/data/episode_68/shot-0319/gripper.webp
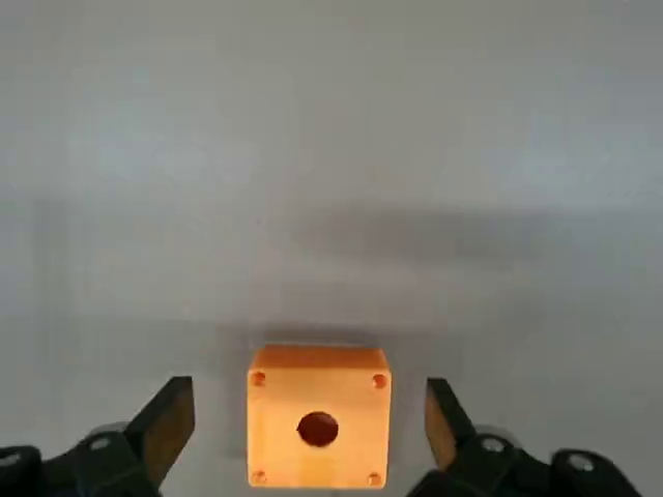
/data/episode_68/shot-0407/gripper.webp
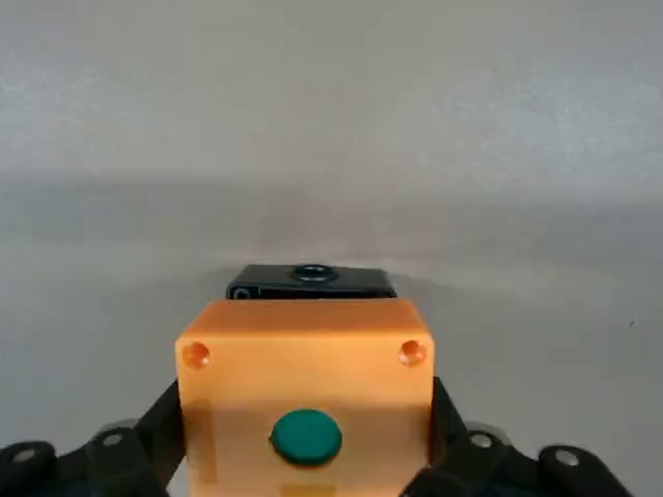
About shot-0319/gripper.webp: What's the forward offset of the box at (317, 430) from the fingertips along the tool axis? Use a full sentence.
The forward distance from the fingertips along the gripper's axis to the box at (317, 430) is 5.8 centimetres.
